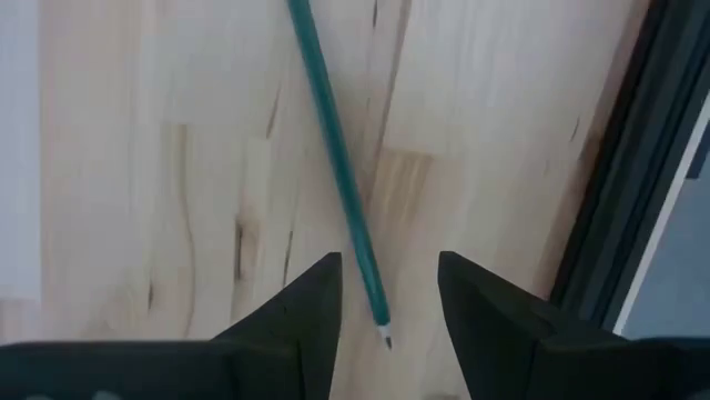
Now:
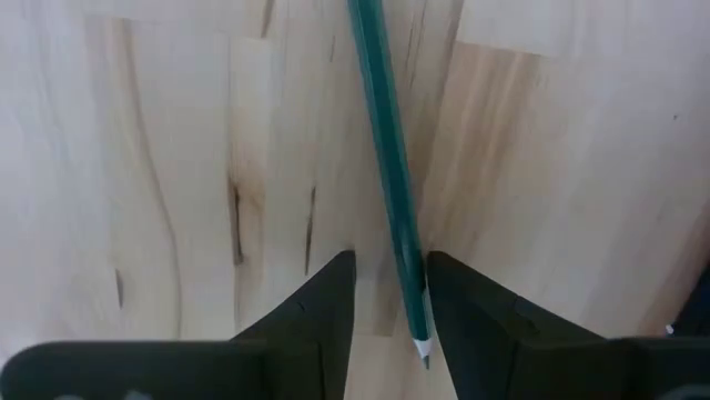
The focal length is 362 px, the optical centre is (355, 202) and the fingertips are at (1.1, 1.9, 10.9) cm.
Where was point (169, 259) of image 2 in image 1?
[190, 275]
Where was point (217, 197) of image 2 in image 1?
[228, 231]
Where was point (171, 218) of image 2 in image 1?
[196, 246]
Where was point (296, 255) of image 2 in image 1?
[277, 272]
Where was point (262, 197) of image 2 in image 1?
[257, 232]
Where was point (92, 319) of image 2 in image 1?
[126, 318]
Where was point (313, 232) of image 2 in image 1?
[290, 257]
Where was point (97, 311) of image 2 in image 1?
[130, 313]
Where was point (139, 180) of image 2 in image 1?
[179, 221]
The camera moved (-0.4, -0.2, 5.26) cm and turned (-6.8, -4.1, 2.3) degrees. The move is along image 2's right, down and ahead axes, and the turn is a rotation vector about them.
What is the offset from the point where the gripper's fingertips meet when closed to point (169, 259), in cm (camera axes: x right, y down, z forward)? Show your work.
Match in image 1: (190, 275)
Lens distortion: small
With the camera's turn undone = (190, 275) rotated by (6.8, 4.1, -2.3) degrees = (225, 235)
Shift in x = 225 − 169 = 56 px
Pixels from centre = 225 − 355 = -130 px
Depth = (focal length × move right − pixels from centre × move ahead) ÷ shift = (362 × (-0.4) − (-130) × 5.26) ÷ 56 = (-144.8 − (-683.8)) ÷ 56 = 539 ÷ 56 = 9.6 cm
Right of the camera = (x − centre x) × depth ÷ focal length = (169 − 355) × 9.6 ÷ 362 = -4.9 cm
Down from the camera = (y − centre y) × depth ÷ focal length = (259 − 202) × 9.6 ÷ 362 = 1.5 cm
From the fingertips = (right, down, depth) − fingertips = (-4.9, 1.5, 9.6) − (1.1, 1.9, 10.9) = (-6.0, -0.4, -1.3) cm
Between the fingers? no
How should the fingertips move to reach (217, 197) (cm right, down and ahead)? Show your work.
Match in image 1: (228, 231)
Lens distortion: small
With the camera's turn undone = (228, 231) rotated by (6.8, 4.1, -2.3) degrees = (257, 192)
Shift in x = 257 − 217 = 40 px
Pixels from centre = 257 − 355 = -98 px
Depth = (focal length × move right − pixels from centre × move ahead) ÷ shift = (362 × (-0.4) − (-98) × 5.26) ÷ 40 = (-144.8 − (-515.48)) ÷ 40 = 370.68 ÷ 40 = 9.3 cm
Right of the camera = (x − centre x) × depth ÷ focal length = (217 − 355) × 9.3 ÷ 362 = -3.5 cm
Down from the camera = (y − centre y) × depth ÷ focal length = (197 − 202) × 9.3 ÷ 362 = -0.1 cm
From the fingertips = (right, down, depth) − fingertips = (-3.5, -0.1, 9.3) − (1.1, 1.9, 10.9) = (-4.6, -2.0, -1.6) cm
Between the fingers? no
